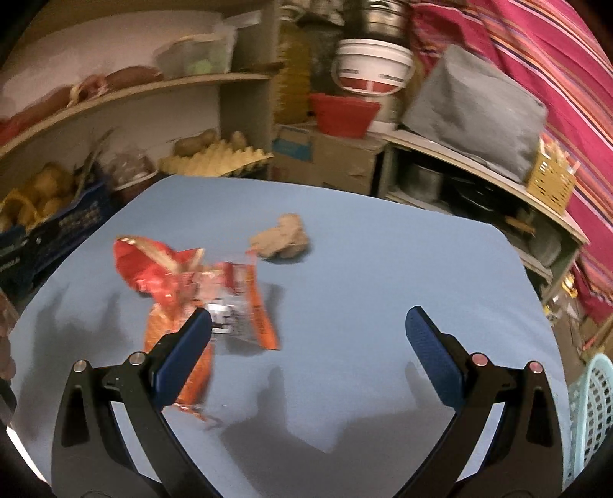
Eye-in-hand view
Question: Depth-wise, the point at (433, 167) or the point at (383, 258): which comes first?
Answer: That would be the point at (383, 258).

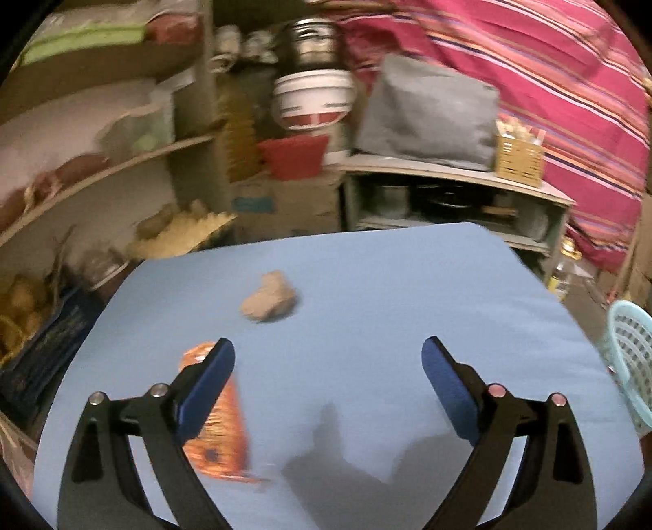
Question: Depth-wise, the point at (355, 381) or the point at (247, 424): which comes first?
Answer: That would be the point at (247, 424).

